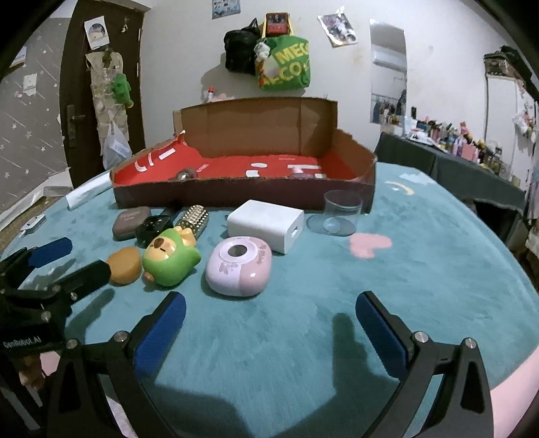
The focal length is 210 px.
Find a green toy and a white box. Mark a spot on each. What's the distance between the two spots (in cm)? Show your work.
Green toy: at (168, 254), depth ~ 13.1 cm
White box: at (265, 223), depth ~ 17.1 cm
Offset in the image plane ~ 7.1 cm
Depth offset = 17.1 - 13.1 = 4.0 cm
Straight-line distance = sqrt(offset in the image plane**2 + depth offset**2) = sqrt(7.1**2 + 4.0**2) = 8.1 cm
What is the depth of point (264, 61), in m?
0.902
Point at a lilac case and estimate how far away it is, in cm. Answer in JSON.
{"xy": [239, 266], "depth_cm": 12.9}
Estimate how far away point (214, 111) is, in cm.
40.1
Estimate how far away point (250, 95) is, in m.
1.174
